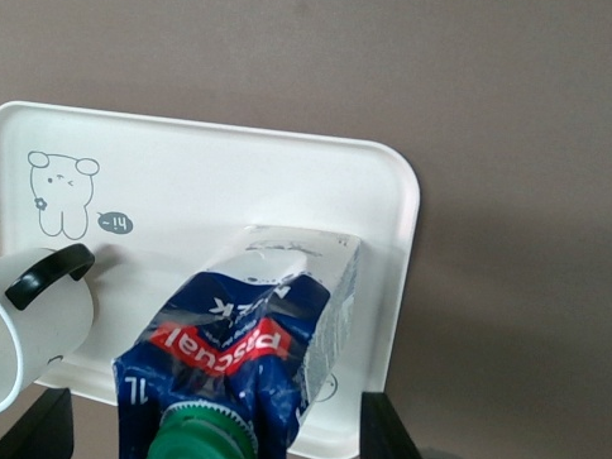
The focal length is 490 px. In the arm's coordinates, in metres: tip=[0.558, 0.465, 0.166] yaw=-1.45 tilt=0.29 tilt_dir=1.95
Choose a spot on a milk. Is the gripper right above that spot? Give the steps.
Milk: at (250, 363)
Spot straight below the gripper: (221, 403)
Error right in the picture ~ 0.013 m
Error up in the picture ~ 0.021 m
Picture right, in the arm's axes = (cos(yaw), sin(yaw)) = (cos(-1.45), sin(-1.45)) = (0.121, -0.993)
Picture up, in the arm's axes = (-sin(yaw), cos(yaw)) = (0.993, 0.121)
Move = error right * picture right + error up * picture up = 0.013 * (0.121, -0.993) + 0.021 * (0.993, 0.121) = (0.022, -0.010) m
New position = tip + move = (0.558, 0.465) + (0.022, -0.010) = (0.580, 0.455) m
Distance to move = sqrt(0.022**2 + (-0.010)**2) = 0.024 m
Lined up (within 0.02 m)? 0.024 >= 0.02, so no
